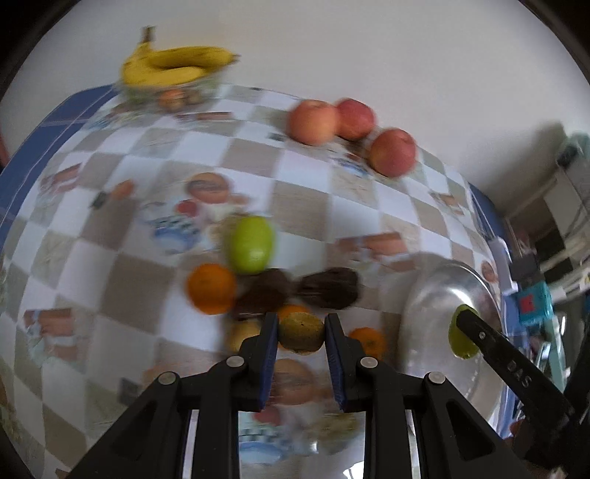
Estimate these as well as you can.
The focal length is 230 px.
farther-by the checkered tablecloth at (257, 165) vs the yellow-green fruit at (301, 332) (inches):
5
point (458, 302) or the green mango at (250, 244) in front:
green mango at (250, 244)
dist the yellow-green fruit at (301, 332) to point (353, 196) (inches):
8
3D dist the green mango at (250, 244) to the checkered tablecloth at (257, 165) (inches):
5
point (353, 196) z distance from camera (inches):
10
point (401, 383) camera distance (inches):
3
